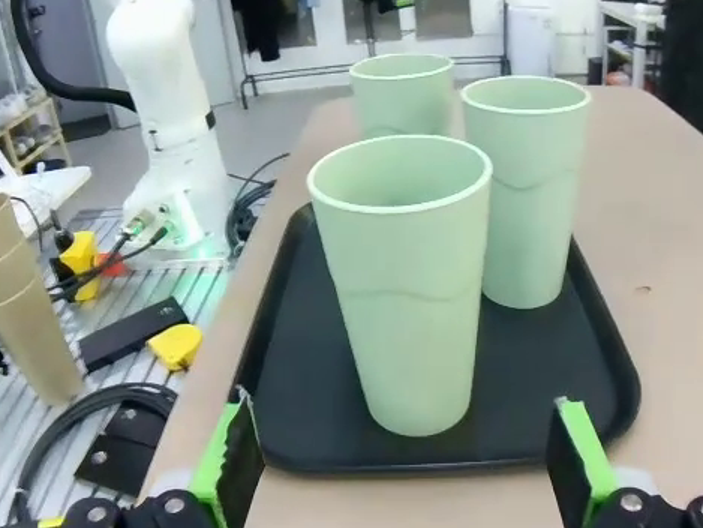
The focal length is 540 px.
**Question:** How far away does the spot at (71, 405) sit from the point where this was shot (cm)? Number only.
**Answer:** 56.1

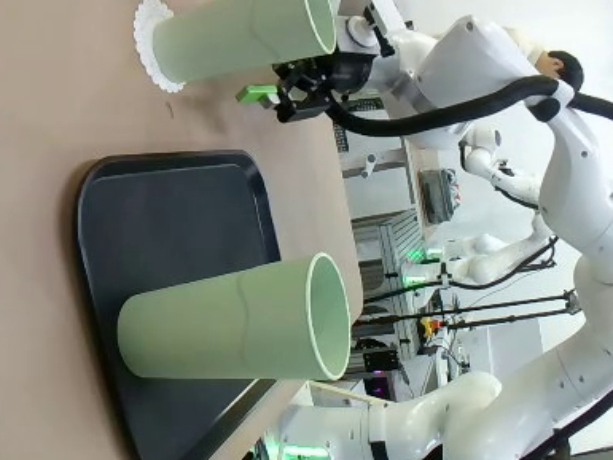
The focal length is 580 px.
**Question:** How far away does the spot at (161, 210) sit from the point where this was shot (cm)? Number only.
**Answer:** 48.7

